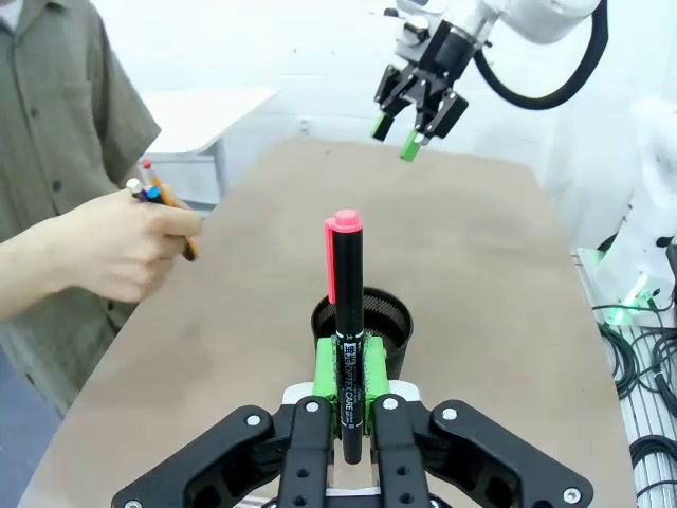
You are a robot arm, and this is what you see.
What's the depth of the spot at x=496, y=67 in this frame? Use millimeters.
Approx. 1339 mm.
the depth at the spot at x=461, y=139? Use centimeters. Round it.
Approx. 157 cm.
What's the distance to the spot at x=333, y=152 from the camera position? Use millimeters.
Approx. 772 mm.
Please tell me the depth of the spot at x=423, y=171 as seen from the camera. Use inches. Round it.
Approx. 28 in.
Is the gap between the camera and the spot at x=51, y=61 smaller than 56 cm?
Yes.
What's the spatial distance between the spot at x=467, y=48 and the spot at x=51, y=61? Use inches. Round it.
Approx. 19 in.
